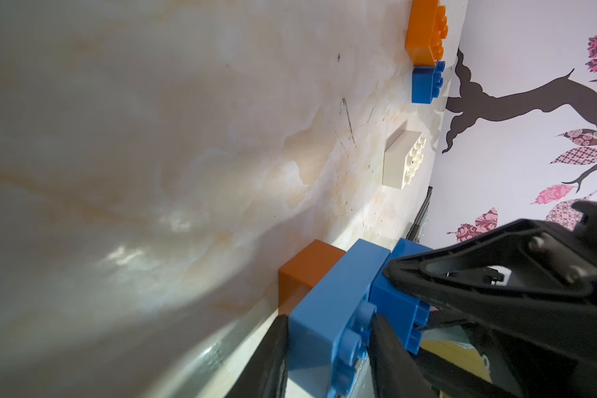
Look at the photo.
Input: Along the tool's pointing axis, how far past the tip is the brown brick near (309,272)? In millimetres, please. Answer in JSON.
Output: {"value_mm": 14}
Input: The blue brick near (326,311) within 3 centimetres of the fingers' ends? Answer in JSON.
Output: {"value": true}
